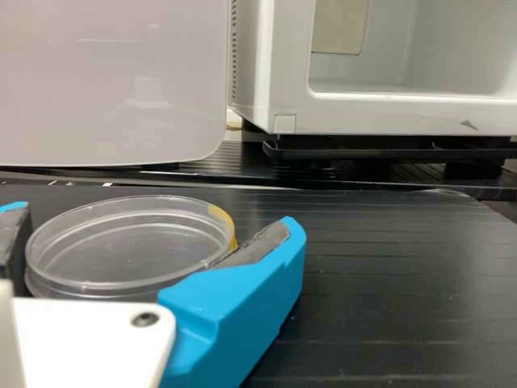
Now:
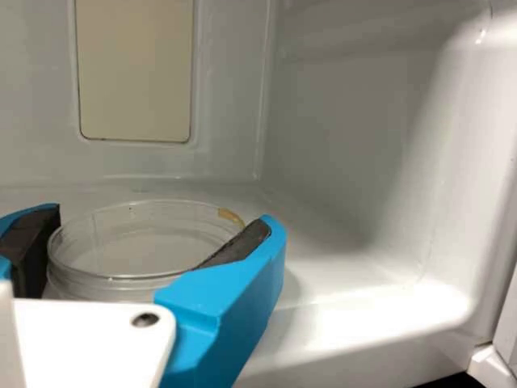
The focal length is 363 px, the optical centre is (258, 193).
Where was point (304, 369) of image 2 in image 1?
[479, 108]
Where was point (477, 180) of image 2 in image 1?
out of view
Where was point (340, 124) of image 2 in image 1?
[483, 19]
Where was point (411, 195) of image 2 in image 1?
out of view
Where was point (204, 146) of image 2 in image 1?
[372, 50]
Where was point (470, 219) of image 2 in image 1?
out of view
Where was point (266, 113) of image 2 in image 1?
[417, 25]
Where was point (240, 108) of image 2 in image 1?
[398, 22]
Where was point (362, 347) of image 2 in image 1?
[505, 102]
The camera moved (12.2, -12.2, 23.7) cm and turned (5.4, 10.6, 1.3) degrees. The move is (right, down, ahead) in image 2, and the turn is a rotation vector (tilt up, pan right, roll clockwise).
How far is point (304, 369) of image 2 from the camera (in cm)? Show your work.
In image 1: (479, 108)
Lens distortion: small
Corrected for the turn = (479, 108) rotated by (-5.4, -10.6, -1.3) degrees = (391, 145)
Disparity in y = 145 - 369 = -224 px
Pixels from centre = 145 - 193 = -48 px
Depth = (focal length * move down - pixels from centre * move ahead) / disparity = (363 * (-12.2) - (-48) * 23.7) / (-224) = (-4428.6 - (-1137.6)) / (-224) = -3291 / (-224) = 14.7 cm
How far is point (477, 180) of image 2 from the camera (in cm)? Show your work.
In image 1: out of view, so can't triangulate
Estimated depth ~ 16.4 cm
